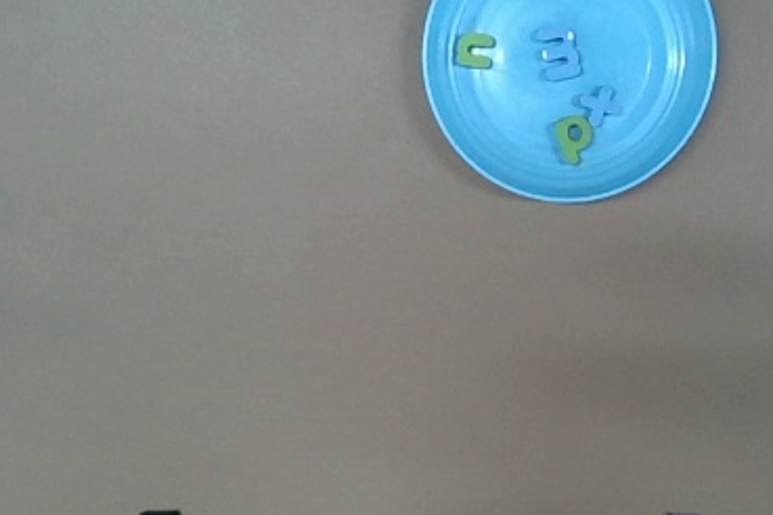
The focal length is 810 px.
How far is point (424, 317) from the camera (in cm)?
60.7
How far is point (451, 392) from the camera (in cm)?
61.6
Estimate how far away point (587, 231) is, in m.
0.594
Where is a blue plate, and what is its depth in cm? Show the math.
Position in the image: (572, 40)
Endpoints: (424, 53), (715, 53)
Span in pixels = 715 - 424 = 291 px
True span ≈ 19.8 cm
Depth = focal length · true span / span in pixels = 810 · 19.8 / 291 = 55.1 cm
